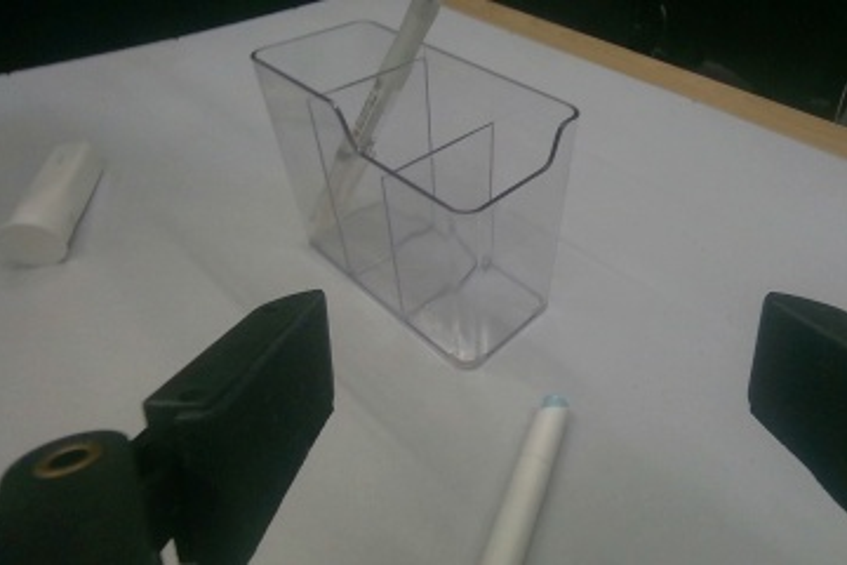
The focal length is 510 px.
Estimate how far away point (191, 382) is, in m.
0.06
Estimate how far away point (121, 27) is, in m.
0.55
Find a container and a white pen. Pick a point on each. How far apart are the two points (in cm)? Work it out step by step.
Container: pixel (438, 227), depth ≈ 17.2 cm
White pen: pixel (511, 512), depth ≈ 17.1 cm
Gap across the image ≈ 9.8 cm
Depth gap = 17.2 - 17.1 = 0.1 cm
Total distance = √(gap across the image² + depth gap²) = √(9.8² + 0.1²) = 9.8 cm
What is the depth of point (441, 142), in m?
0.24
